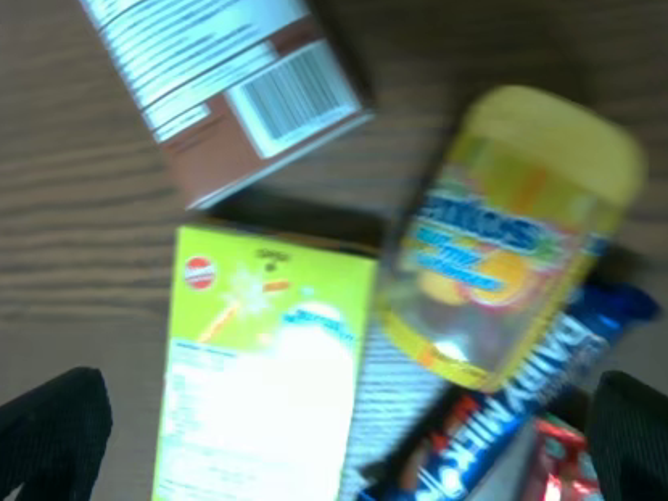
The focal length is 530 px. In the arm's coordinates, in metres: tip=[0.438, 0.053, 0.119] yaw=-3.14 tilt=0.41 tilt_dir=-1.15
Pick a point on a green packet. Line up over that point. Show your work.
Green packet: pixel (269, 290)
Going straight down, the gripper lands at: (384, 292)
Error right in the image ≈ -0.046 m
Error up in the image ≈ -0.006 m
Image right, in the arm's axes = (cos(yaw), sin(yaw)) = (cos(-3.14), sin(-3.14)) = (-1.000, -0.002)
Image up, in the arm's axes = (-sin(yaw), cos(yaw)) = (0.002, -1.000)
Move = error right × image right + error up × image up = -0.046 × (-1.000, -0.002) + (-0.006) × (0.002, -1.000) = (0.046, 0.006) m
Goal = tip + move = (0.438, 0.053) + (0.046, 0.006) = (0.484, 0.059) m
Distance to move = √(0.046² + 0.006²) = 0.046 m
Lined up before moving (within 0.02 m)? 0.046 ≥ 0.02, so no
